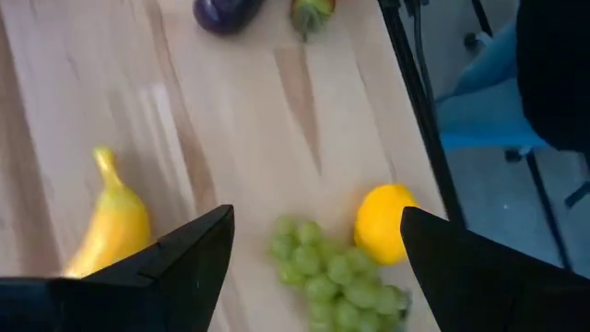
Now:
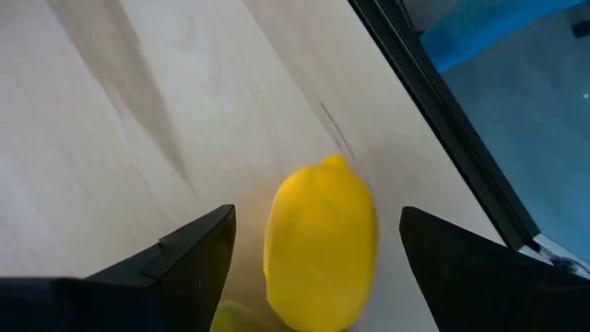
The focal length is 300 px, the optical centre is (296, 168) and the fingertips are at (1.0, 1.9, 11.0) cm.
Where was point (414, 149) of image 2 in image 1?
[428, 195]
